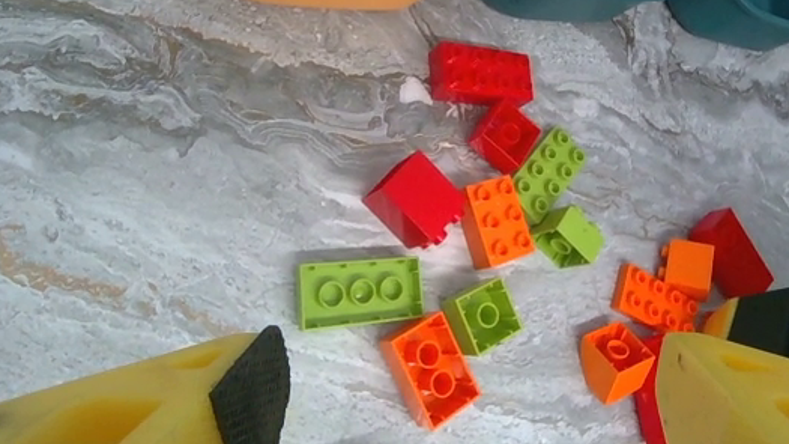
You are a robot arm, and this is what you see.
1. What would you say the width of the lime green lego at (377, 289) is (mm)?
~31 mm
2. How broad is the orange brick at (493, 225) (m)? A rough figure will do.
~0.04 m
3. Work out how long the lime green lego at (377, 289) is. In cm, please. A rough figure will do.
~6 cm
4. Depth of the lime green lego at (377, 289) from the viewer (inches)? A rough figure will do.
~12 in
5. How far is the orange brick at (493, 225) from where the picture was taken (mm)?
~336 mm
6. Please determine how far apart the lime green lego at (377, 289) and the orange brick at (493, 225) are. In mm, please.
~75 mm
